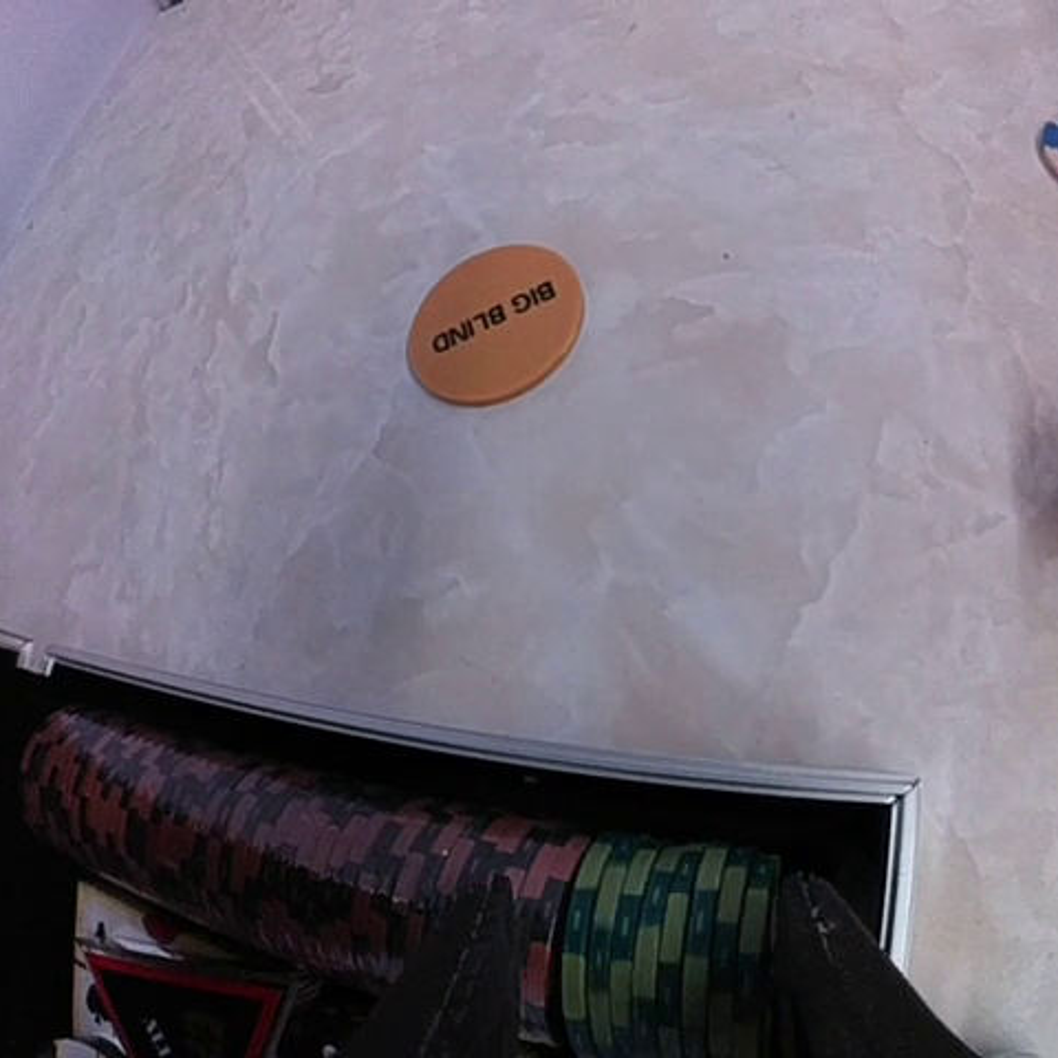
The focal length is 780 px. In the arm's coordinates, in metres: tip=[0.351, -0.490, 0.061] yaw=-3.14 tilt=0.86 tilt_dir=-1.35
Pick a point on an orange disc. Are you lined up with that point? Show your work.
Orange disc: pixel (497, 325)
Going straight down, the gripper lands at: (659, 909)
Error right in the picture ≈ -0.048 m
Error up in the picture ≈ 0.134 m
Picture right, in the arm's axes = (cos(yaw), sin(yaw)) = (cos(-3.14), sin(-3.14)) = (-1.000, -0.002)
Picture up, in the arm's axes = (-sin(yaw), cos(yaw)) = (0.002, -1.000)
Move = error right · picture right + error up · picture up = -0.048 · (-1.000, -0.002) + 0.134 · (0.002, -1.000) = (0.048, -0.134) m
Target = tip + move = (0.351, -0.490) + (0.048, -0.134) = (0.399, -0.624) m
Length of the move = √(0.048² + (-0.134)²) = 0.142 m
Lined up (within 0.02 m)? 0.142 ≥ 0.02, so no
